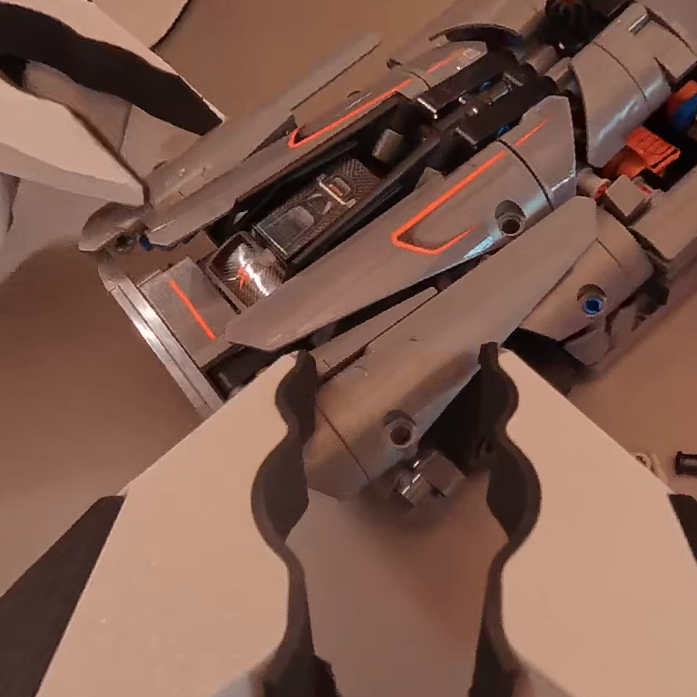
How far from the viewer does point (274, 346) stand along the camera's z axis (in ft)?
0.512

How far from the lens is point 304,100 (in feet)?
0.675

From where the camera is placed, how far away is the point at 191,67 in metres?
0.347

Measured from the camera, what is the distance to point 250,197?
0.587ft

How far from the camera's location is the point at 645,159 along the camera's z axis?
0.682 feet

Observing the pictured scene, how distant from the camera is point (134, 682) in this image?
0.066 m
